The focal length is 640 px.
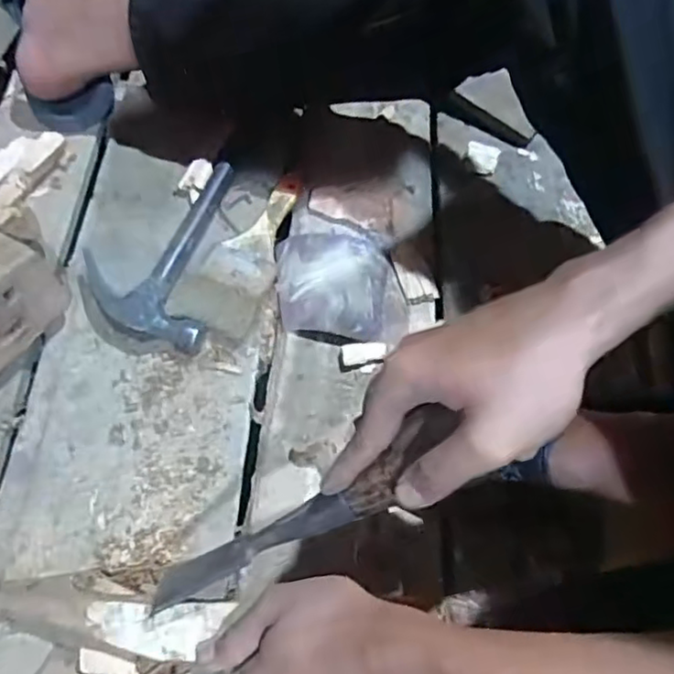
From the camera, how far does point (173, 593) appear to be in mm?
398

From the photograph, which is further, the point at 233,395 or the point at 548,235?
the point at 548,235

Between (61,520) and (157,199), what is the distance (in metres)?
0.315

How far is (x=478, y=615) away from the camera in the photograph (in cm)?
45.3

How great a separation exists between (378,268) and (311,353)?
0.105 m

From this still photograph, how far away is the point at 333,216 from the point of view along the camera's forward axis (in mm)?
614

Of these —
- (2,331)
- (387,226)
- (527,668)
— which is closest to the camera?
(527,668)

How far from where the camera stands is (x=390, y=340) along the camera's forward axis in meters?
0.562

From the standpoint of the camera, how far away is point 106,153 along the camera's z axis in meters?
0.628

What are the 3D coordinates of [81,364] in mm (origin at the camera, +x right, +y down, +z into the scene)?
(-213, 23, 536)

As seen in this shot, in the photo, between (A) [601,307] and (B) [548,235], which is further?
(B) [548,235]

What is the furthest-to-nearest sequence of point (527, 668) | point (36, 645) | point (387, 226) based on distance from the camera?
point (387, 226), point (36, 645), point (527, 668)

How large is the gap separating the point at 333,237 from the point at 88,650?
0.381m

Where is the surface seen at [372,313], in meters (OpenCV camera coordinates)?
(0.031, -0.021, 0.565)

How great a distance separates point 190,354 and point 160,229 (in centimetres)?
14.9

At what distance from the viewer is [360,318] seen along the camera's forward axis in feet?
1.837

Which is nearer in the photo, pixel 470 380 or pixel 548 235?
pixel 470 380

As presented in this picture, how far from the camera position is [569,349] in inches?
11.81

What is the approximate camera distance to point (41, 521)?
1.559ft

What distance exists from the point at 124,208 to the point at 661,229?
0.487 meters

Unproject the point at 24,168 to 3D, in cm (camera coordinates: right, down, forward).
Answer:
(-29.7, -16.0, 60.8)

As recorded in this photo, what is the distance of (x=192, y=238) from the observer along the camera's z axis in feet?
1.893

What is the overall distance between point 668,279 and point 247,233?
38.7 cm
